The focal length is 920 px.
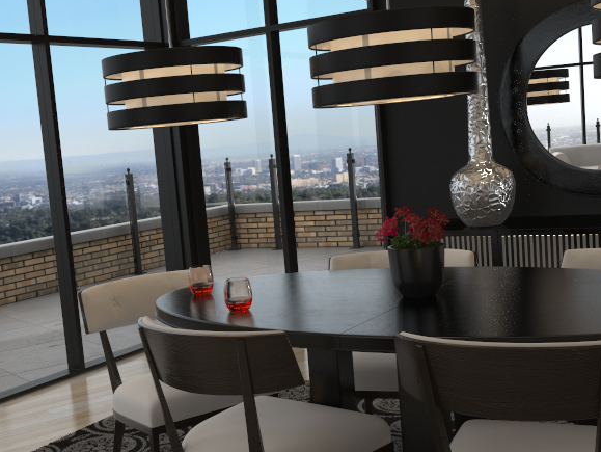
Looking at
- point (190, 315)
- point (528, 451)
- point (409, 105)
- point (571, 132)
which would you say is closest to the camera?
point (528, 451)

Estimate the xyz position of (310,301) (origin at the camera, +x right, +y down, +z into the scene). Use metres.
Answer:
(0.03, 0.26, 3.12)

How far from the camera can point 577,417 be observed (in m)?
2.19

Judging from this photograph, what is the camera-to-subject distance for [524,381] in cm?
218

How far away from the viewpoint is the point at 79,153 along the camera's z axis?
18.5 ft

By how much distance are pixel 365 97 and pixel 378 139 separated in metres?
2.94

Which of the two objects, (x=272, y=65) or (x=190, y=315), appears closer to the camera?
(x=190, y=315)

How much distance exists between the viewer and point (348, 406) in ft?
10.8

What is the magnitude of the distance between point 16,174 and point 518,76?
290 cm

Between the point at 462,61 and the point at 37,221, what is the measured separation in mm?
3070

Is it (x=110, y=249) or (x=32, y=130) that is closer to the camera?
(x=32, y=130)

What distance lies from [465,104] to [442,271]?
102 inches

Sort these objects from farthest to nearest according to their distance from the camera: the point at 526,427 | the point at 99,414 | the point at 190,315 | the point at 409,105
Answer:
the point at 409,105 → the point at 99,414 → the point at 190,315 → the point at 526,427

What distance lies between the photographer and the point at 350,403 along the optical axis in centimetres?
330

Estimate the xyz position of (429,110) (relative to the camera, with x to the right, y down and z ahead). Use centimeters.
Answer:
(76, -68, 556)

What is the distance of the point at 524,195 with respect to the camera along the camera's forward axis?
5.34m

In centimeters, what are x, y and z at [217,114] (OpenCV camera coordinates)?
(-30, -40, 330)

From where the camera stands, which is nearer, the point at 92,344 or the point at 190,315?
the point at 190,315

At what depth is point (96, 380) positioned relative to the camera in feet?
17.6

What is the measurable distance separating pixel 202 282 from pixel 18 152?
2294 millimetres

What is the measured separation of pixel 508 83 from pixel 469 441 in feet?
10.2

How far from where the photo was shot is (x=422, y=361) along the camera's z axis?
231cm

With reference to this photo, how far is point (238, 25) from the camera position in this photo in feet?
20.1
